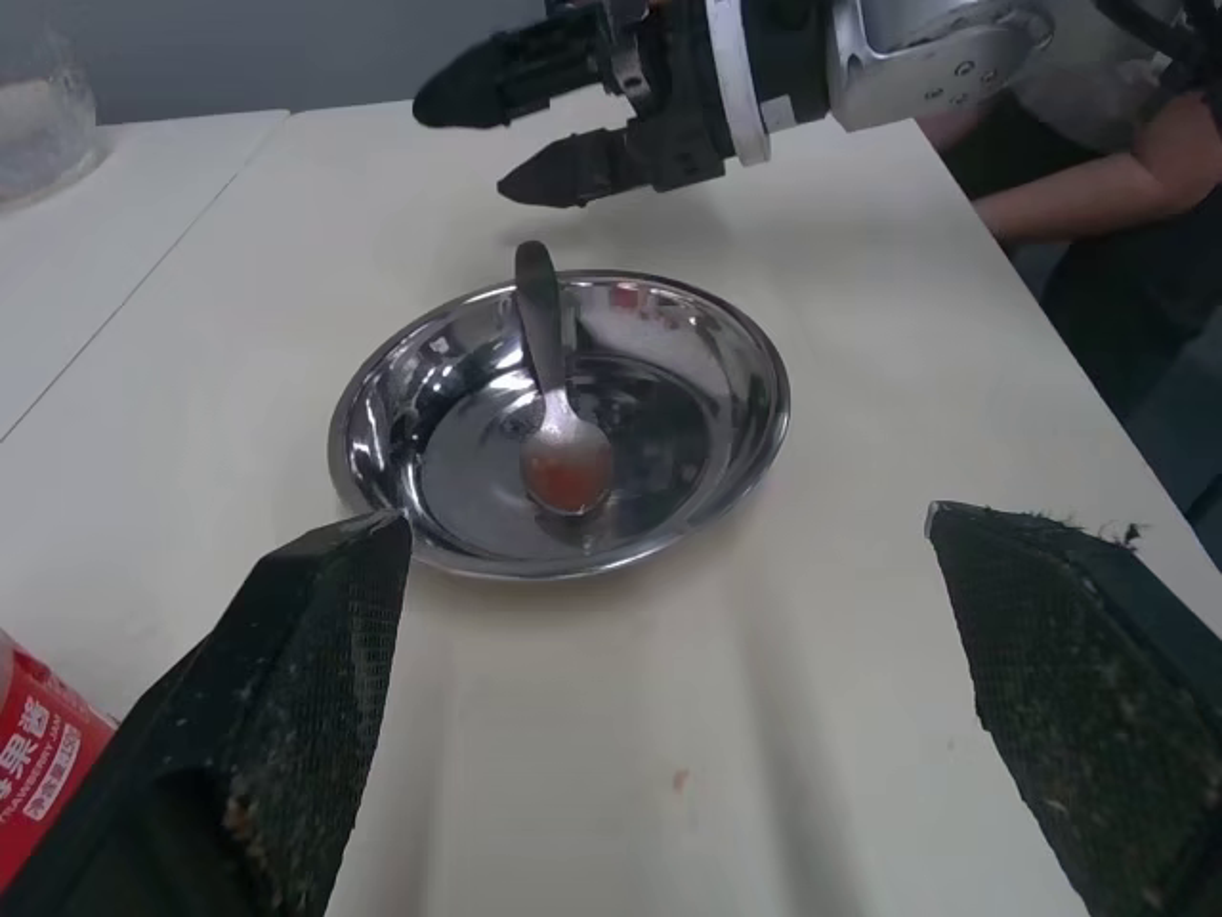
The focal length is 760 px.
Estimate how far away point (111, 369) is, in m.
0.316
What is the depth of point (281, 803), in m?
0.062
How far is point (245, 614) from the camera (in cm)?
6.8
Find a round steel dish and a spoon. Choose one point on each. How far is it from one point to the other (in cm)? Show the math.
Round steel dish: at (676, 373), depth ≈ 25.4 cm
Spoon: at (566, 453), depth ≈ 22.6 cm
Gap across the image ≈ 4.5 cm
Depth gap = 25.4 - 22.6 = 2.8 cm
Straight-line distance = √(gap across the image² + depth gap²) = √(4.5² + 2.8²) = 5.3 cm
